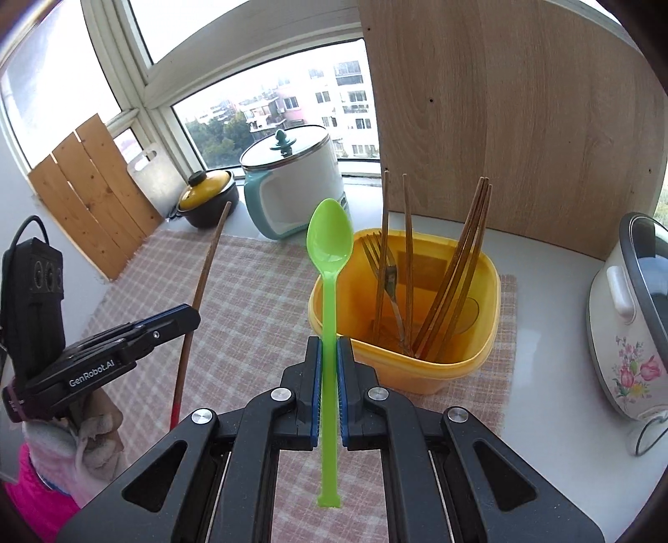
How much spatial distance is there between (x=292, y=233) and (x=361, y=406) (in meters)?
0.413

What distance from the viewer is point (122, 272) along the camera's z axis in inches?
22.98

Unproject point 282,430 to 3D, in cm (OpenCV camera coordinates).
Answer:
(-1.4, 4.6, 6.7)

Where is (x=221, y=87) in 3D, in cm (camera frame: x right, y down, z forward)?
(-27.4, -48.8, 48.1)

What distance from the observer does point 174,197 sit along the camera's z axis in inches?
27.99

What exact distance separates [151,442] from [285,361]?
0.275 meters

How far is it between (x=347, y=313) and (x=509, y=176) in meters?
0.321

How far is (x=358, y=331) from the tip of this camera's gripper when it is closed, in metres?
0.171

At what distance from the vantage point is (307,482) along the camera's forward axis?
218 mm

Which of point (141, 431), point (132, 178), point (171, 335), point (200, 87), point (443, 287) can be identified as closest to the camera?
point (171, 335)

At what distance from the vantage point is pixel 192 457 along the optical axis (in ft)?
0.158

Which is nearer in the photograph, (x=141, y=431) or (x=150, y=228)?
(x=141, y=431)

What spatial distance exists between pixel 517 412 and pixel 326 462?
9.79 inches

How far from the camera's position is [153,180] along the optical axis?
2.043 ft

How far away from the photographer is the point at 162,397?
0.320 m

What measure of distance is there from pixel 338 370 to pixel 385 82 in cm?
38.6

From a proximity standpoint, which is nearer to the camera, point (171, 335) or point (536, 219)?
point (171, 335)

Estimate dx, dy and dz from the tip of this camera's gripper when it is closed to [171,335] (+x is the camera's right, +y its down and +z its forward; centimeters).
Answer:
(-11.4, 0.5, 2.8)

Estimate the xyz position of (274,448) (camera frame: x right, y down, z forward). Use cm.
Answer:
(-1.6, 4.9, 6.1)

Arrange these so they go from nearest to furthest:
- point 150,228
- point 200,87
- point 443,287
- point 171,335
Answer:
point 171,335, point 443,287, point 200,87, point 150,228

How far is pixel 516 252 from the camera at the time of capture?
334 mm

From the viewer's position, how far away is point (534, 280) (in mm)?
296

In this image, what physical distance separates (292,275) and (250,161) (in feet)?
0.689

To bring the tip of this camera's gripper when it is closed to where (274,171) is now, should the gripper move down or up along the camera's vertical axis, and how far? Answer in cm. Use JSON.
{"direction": "up", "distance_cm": 20.1}

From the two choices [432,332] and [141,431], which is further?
[141,431]

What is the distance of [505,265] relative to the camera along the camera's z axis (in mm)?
326

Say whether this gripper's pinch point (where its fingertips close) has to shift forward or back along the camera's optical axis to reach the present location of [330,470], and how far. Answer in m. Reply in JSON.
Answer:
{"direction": "back", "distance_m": 0.032}
